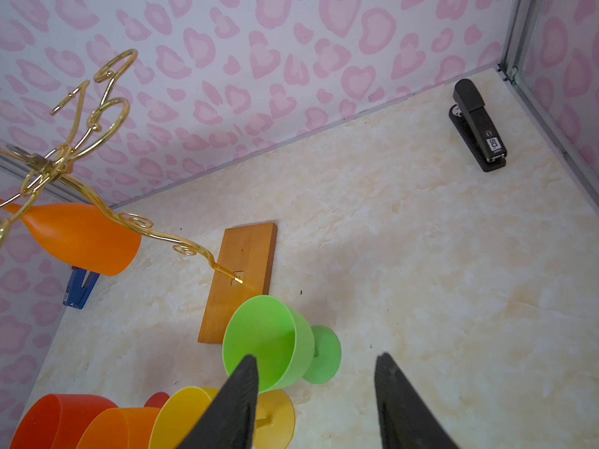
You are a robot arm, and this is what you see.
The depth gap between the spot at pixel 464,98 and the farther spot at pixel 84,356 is 18.9 centimeters.
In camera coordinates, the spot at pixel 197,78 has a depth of 54.1 centimeters.
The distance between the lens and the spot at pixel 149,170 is 75.4 centimeters.
